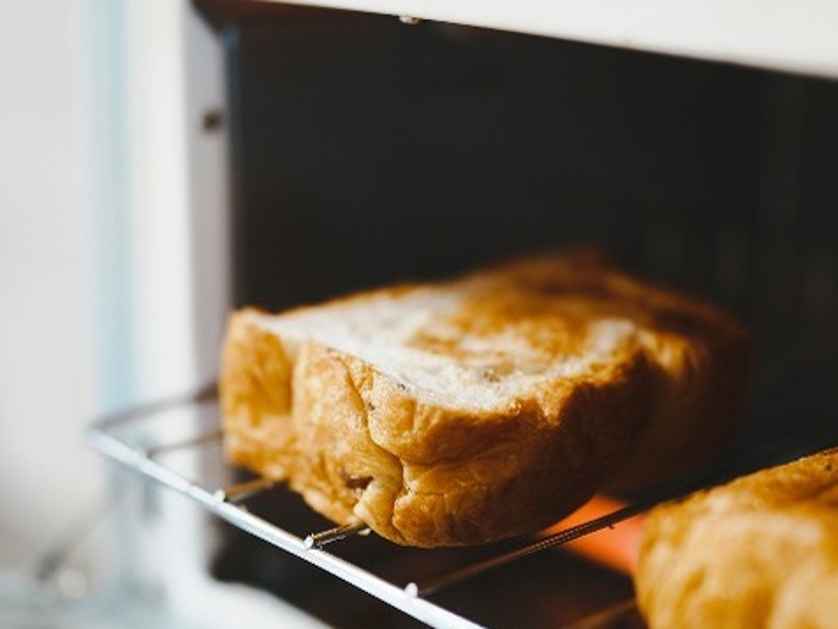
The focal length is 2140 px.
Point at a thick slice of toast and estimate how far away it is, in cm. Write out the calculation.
Pixel: (479, 399)
Edges: (226, 420), (743, 372)
Span in the image = √((743 − 226)² + (420 − 372)²) = 519 px
Physical span ≈ 13.0 cm
Depth = focal length × physical span / span in the image = 2140 × 13.0 / 519 = 53.6 cm
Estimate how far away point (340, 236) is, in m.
0.615
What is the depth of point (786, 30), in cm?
42.3
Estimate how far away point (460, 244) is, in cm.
65.6
